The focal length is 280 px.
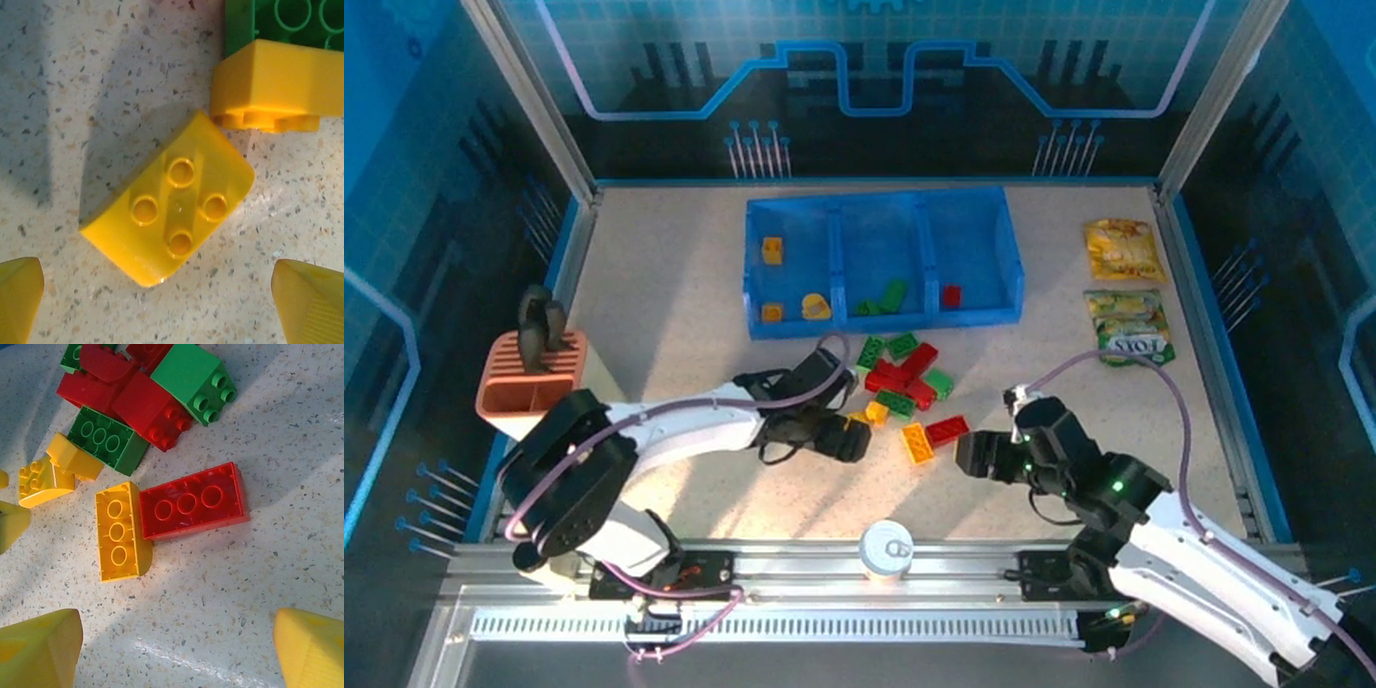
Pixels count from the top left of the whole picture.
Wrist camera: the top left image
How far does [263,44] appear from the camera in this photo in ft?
0.26

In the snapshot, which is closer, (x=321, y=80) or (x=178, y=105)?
(x=321, y=80)

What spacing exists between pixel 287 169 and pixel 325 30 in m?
0.05

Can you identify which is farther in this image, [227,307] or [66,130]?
[227,307]

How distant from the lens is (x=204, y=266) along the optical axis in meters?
0.12

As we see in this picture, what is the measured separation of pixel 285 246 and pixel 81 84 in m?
0.11

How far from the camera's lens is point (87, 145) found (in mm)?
100

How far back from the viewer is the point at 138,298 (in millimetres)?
111

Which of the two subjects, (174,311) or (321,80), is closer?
(321,80)

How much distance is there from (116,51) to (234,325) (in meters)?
0.12

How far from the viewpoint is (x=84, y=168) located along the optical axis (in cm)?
10.0

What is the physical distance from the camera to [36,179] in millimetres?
97

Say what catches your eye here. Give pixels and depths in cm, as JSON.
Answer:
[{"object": "four-stud yellow brick", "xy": [171, 208], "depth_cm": 9.0}]

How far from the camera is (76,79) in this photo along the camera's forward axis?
0.317 ft

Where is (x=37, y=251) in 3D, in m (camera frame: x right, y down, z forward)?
(-0.050, 0.029, 0.099)

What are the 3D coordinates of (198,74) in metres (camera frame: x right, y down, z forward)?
(0.010, -0.037, 0.107)

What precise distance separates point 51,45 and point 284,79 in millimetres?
77

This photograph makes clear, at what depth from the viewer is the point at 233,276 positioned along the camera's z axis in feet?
0.39
